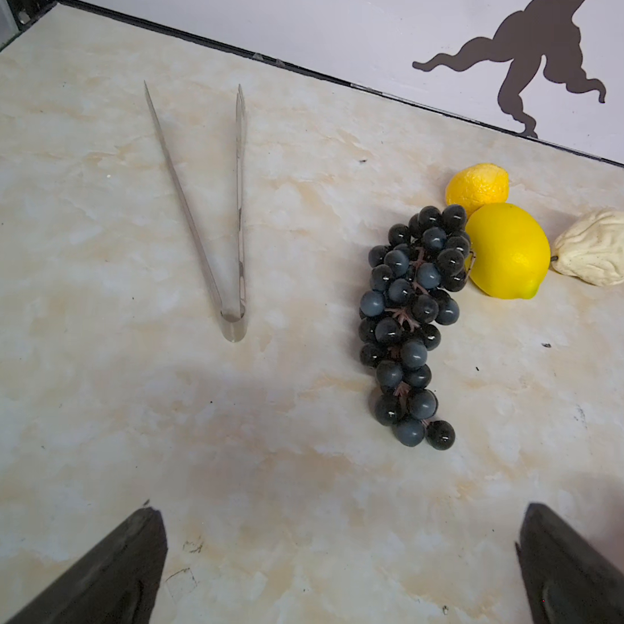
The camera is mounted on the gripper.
forward reach from fingertips to the lemon at [510, 250]: 21.9 cm
the lemon at [510, 250] offset left or right of the fingertips: right by 13.5 cm
